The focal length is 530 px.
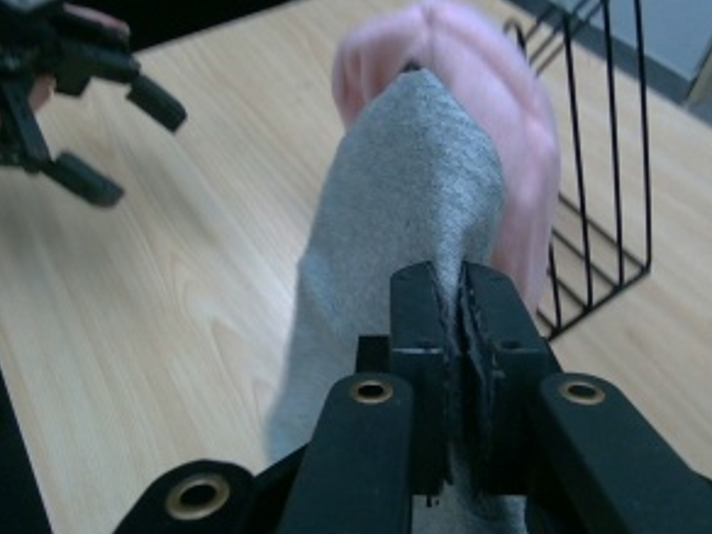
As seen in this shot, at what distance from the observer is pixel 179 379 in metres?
0.350

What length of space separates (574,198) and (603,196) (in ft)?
0.088

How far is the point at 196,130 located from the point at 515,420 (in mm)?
481

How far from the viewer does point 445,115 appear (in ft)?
0.355

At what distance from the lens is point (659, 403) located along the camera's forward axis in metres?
0.319

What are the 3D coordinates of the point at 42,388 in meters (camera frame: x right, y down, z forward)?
(-0.198, 0.078, 0.352)

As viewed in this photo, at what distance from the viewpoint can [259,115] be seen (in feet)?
1.671

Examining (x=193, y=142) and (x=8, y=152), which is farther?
(x=193, y=142)

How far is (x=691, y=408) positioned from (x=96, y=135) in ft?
1.732

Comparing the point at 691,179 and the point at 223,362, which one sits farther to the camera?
the point at 691,179

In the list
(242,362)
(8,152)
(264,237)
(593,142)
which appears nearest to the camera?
(8,152)

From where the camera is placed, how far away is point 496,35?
9.44 inches

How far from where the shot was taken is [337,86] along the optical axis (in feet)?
0.967

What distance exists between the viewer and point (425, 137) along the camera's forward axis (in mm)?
107

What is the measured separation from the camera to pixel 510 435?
74 millimetres

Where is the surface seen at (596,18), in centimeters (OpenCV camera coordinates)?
(71.6, -74.2, 152.3)

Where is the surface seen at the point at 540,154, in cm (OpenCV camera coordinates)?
(8.6, -5.2, 24.1)

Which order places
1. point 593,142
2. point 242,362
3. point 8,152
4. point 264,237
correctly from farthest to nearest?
point 593,142
point 264,237
point 242,362
point 8,152

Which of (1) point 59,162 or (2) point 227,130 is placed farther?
(2) point 227,130

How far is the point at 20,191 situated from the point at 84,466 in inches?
10.19

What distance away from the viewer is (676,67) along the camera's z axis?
4.539 ft

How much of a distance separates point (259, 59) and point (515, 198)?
0.416 meters

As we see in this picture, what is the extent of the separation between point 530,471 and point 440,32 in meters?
0.212
